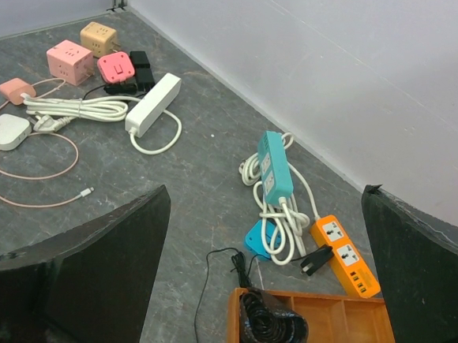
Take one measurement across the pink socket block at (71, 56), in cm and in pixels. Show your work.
True size ~ 7.2 cm
Edge pixels: (62, 77), (77, 45)
Apparent size = sqrt((77 - 62)**2 + (77 - 45)**2) = 35 px
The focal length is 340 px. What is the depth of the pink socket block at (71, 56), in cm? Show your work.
Distance = focal length * true size / apparent size = 340 * 7.2 / 35 = 69.9 cm
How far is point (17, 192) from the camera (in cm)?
52.8
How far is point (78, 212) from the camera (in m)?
0.54
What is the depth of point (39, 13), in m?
0.82
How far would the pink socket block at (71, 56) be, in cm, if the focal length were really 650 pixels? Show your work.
Distance = focal length * true size / apparent size = 650 * 7.2 / 35 = 133.7 cm
